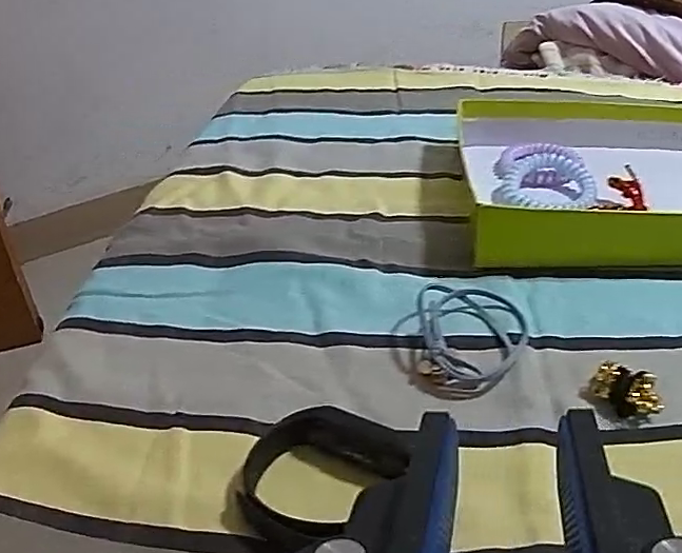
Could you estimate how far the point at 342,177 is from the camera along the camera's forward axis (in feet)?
1.291

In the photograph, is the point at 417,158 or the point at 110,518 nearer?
the point at 110,518

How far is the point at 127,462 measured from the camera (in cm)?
22.5

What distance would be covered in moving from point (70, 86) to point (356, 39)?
62.8cm

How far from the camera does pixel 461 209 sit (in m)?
0.355

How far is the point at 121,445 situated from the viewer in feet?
0.762

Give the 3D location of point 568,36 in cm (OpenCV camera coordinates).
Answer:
(28.9, -32.1, 77.6)

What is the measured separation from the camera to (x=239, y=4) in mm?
1233

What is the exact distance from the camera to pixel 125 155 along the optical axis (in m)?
1.313

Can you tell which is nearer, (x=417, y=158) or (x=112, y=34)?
(x=417, y=158)

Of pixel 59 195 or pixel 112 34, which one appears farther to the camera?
pixel 59 195

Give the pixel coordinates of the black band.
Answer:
(293, 470)

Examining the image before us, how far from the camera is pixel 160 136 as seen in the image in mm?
1324

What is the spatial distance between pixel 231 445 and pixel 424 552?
0.161 metres

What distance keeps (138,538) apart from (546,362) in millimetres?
170

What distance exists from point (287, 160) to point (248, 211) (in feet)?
0.223

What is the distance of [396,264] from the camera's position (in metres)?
0.314

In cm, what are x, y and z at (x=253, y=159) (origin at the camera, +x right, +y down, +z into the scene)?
(-5.9, -7.5, 41.9)
